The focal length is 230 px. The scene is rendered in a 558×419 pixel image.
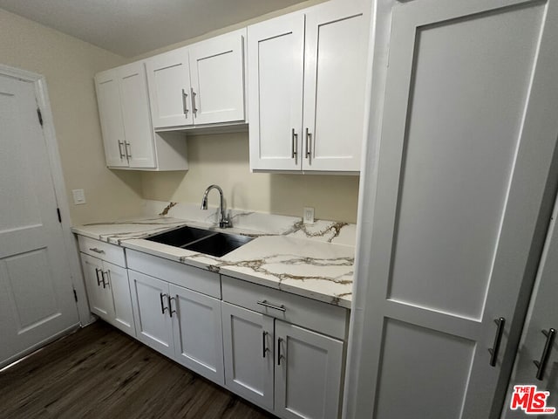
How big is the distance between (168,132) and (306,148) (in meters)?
1.25

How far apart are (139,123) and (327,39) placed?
1.50 m

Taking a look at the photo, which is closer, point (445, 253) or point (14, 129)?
point (445, 253)

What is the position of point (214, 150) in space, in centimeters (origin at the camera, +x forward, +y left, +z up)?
(192, 53, 49)

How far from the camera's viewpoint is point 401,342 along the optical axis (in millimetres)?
812

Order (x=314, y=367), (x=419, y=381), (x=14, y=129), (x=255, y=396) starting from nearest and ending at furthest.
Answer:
1. (x=419, y=381)
2. (x=314, y=367)
3. (x=255, y=396)
4. (x=14, y=129)

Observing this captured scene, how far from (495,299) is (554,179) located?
0.35 m

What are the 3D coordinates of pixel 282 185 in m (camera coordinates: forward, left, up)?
(1.69, -0.02, 0.18)

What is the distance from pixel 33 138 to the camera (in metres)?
1.67

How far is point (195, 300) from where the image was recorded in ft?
4.43

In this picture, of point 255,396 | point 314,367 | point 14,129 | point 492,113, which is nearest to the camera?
point 492,113

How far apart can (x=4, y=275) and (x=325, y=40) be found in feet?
8.24

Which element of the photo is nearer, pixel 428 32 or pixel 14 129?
pixel 428 32

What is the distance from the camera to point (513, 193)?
23.9 inches

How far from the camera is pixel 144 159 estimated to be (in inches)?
73.2

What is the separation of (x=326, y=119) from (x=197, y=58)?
0.95m

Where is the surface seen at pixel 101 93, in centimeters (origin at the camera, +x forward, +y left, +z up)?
(195, 150, 98)

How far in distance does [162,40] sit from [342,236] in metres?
2.11

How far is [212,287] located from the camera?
4.16 ft

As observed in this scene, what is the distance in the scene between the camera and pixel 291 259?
4.18ft

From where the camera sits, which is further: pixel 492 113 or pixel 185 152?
pixel 185 152

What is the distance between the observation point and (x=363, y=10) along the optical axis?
1.00m

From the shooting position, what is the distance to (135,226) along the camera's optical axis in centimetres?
195
